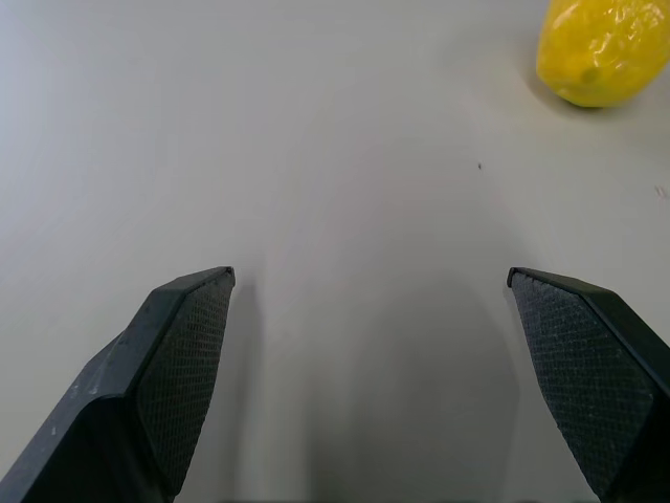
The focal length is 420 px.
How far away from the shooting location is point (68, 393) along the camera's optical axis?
2.31 inches

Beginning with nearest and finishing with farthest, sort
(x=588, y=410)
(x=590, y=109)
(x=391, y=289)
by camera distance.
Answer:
(x=588, y=410), (x=391, y=289), (x=590, y=109)

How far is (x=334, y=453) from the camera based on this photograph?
9.1cm

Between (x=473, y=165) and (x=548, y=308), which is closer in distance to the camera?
(x=548, y=308)

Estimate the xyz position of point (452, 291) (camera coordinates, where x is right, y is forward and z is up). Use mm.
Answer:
(32, 112, -11)

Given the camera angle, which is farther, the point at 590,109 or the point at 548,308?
the point at 590,109

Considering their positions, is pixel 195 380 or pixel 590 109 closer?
pixel 195 380

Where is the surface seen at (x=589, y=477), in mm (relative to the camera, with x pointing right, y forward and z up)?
(42, 67, -37)

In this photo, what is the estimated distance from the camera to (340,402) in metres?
0.097

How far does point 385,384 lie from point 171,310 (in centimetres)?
5.4

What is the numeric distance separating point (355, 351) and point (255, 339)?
0.083 feet

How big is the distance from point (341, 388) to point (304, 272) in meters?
0.033

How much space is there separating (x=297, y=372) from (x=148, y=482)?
0.142 feet

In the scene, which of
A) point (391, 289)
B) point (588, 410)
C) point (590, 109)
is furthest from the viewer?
point (590, 109)

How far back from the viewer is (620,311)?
0.068 m

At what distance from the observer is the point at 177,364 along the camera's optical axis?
2.72 inches

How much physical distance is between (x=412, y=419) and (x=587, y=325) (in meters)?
0.043

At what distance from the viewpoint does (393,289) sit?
113 mm

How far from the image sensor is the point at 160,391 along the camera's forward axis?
2.50 inches

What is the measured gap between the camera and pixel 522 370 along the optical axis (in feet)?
0.322

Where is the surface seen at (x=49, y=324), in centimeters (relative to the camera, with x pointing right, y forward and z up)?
(-7.4, 10.6, -1.9)

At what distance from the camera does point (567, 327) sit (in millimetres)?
77
